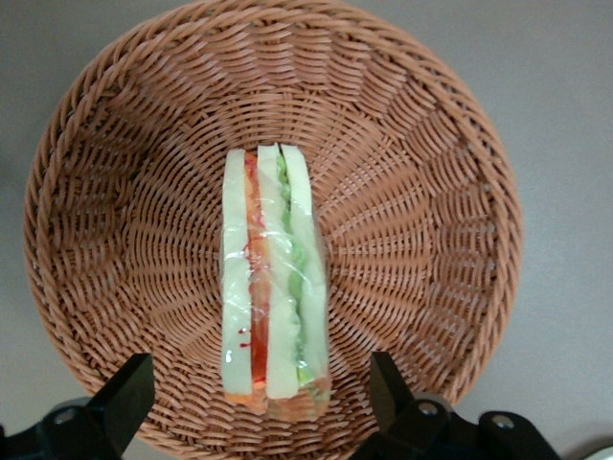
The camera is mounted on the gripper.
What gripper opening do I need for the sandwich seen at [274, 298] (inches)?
roughly 2 inches
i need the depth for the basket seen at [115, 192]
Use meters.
Approximately 0.25 meters.
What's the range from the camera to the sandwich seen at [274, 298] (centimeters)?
I'd say 17 centimeters.
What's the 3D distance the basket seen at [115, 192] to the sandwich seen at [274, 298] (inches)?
Close to 6 inches.
